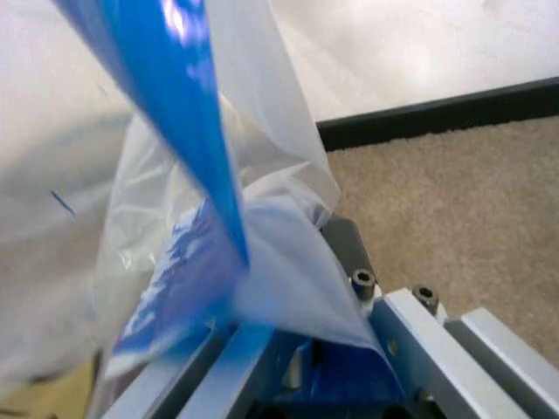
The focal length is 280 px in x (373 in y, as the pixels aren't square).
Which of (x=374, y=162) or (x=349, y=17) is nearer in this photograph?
(x=349, y=17)

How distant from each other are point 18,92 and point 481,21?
731 millimetres

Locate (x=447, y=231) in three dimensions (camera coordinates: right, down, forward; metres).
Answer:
(0.239, 0.021, 0.392)

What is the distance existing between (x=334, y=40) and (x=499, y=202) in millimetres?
287

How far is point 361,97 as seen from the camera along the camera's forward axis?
1.468 feet

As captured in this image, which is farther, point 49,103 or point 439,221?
point 49,103

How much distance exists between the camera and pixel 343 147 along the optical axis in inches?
19.77

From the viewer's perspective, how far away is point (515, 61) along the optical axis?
39.5cm

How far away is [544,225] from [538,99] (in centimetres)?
15.9

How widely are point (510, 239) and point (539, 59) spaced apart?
19.8 cm

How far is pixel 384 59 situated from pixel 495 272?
0.850ft

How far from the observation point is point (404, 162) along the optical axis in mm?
461

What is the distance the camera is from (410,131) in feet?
1.546

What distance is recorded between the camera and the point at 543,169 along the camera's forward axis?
1.306 ft

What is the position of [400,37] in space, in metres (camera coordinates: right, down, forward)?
(0.171, -0.179, 0.387)

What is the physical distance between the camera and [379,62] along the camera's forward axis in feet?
1.348

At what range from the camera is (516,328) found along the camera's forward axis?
319mm

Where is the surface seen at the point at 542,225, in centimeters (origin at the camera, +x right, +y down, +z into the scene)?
(34.7, 1.4, 36.3)

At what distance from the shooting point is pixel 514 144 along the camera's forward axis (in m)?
0.428

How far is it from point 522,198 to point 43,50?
2.389ft
